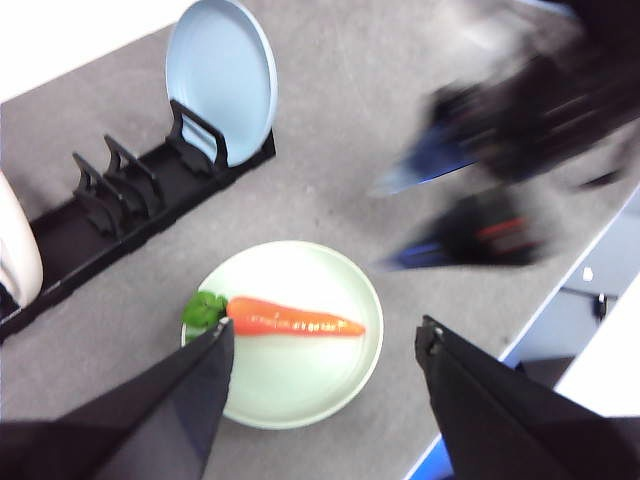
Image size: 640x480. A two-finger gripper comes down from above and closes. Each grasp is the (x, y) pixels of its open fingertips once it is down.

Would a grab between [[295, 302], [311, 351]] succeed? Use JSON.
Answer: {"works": true}

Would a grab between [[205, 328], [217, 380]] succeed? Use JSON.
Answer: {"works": false, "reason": "too_narrow"}

